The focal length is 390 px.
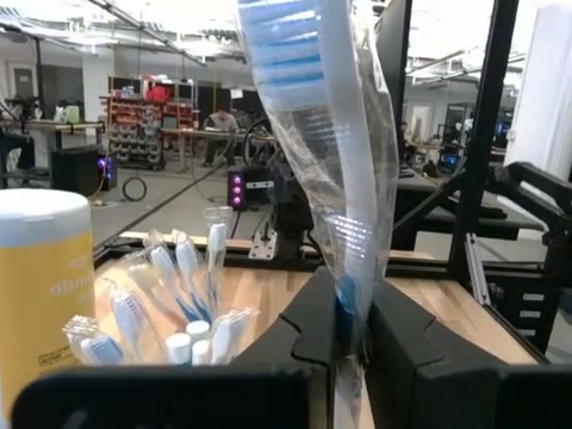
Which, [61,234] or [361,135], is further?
[61,234]

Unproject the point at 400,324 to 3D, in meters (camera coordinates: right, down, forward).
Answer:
(0.022, 0.021, 0.071)

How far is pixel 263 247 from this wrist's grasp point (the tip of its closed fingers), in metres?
0.64

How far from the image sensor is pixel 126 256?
2.237 feet

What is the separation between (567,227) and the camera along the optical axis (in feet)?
2.14

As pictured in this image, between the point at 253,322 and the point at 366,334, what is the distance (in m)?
0.47

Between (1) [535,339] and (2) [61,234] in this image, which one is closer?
(2) [61,234]

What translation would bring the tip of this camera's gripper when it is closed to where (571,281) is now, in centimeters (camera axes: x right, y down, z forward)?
(50.2, 10.2, 55.6)

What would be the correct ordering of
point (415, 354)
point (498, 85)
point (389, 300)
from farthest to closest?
point (498, 85) > point (389, 300) > point (415, 354)

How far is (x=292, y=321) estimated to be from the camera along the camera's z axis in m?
0.07

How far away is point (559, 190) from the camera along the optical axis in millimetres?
663

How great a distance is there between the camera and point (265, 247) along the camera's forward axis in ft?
2.44

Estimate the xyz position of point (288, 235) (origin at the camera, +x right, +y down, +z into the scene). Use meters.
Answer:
(0.006, 0.040, 0.730)

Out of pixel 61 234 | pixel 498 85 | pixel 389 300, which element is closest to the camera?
pixel 389 300

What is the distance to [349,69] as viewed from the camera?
0.261 ft

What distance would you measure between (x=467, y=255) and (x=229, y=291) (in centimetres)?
41.5

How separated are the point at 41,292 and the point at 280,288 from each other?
37.2 centimetres

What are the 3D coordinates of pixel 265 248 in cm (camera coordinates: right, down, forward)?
(-3.9, 6.5, 73.8)

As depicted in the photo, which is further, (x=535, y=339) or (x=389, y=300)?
(x=535, y=339)

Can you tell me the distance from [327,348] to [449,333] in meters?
0.02

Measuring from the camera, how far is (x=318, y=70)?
81 millimetres

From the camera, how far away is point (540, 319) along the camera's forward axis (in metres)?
0.68

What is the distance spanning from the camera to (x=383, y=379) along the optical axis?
0.07 metres

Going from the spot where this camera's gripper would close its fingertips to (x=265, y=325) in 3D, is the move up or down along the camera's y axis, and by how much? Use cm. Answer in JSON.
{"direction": "down", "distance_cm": 13.0}

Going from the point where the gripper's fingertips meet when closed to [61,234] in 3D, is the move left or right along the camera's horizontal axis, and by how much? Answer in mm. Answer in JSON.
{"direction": "left", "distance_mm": 199}

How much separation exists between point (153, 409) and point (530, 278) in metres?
0.79

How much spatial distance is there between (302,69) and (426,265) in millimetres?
719
